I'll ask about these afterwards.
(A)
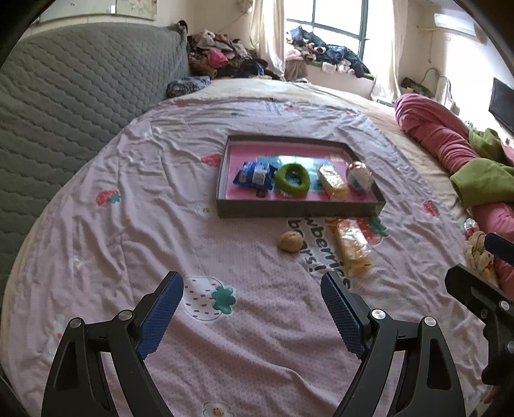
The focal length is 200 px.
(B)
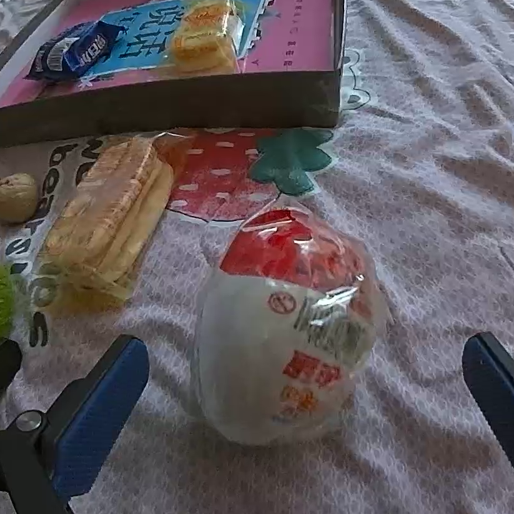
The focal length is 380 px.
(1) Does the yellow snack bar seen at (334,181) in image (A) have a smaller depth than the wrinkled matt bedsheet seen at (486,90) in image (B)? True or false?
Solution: false
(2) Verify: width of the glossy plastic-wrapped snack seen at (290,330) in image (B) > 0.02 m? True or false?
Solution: true
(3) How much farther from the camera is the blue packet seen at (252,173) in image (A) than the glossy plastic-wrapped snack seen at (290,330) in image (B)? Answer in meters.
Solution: 0.255 m
